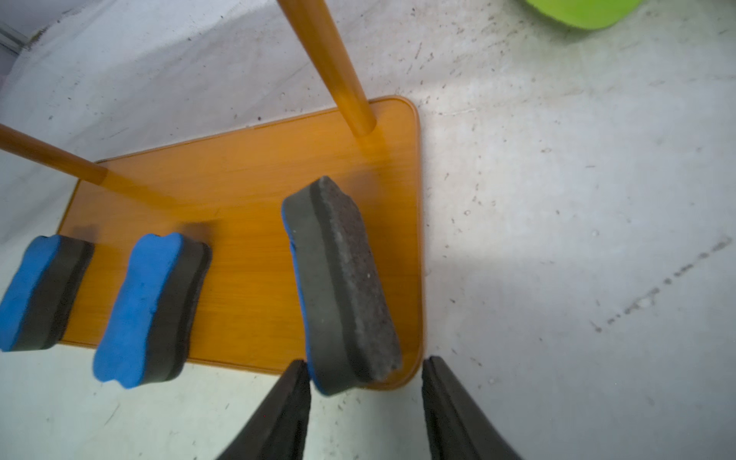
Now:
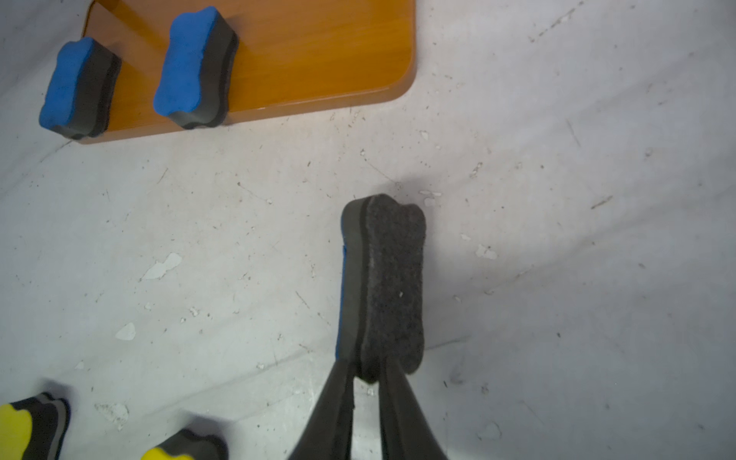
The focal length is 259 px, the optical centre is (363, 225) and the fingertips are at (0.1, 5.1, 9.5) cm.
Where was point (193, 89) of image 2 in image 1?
[137, 360]
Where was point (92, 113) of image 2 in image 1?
[46, 326]
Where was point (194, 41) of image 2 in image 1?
[151, 282]
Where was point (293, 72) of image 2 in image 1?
[267, 321]
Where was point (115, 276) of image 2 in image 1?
out of view
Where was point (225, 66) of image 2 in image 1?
[190, 297]
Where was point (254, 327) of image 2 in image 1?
out of view
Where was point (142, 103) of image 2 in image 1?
[102, 314]
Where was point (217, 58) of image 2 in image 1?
[178, 298]
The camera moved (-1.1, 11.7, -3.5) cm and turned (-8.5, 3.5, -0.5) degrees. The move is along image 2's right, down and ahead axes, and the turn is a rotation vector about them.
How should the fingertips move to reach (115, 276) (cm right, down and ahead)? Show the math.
Same point in image 1: out of view, so can't triangulate
Depth by eye ≈ 19.2 cm
Right of the camera ≈ -18.5 cm
Down from the camera ≈ 3.5 cm
Offset = (right, down, depth) − fingertips = (-18.5, 3.5, 19.2) − (0.1, 5.1, 9.5) = (-18.6, -1.6, 9.7) cm
If I closed now, would that point be between the fingertips? no
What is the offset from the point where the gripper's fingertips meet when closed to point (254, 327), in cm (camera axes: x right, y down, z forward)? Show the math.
Same point in image 1: out of view, so can't triangulate
Depth by eye ≈ 15.3 cm
Right of the camera ≈ -6.5 cm
Down from the camera ≈ 5.6 cm
Offset = (right, down, depth) − fingertips = (-6.5, 5.6, 15.3) − (0.1, 5.1, 9.5) = (-6.6, 0.5, 5.8) cm
If I closed now, would that point be between the fingertips? no
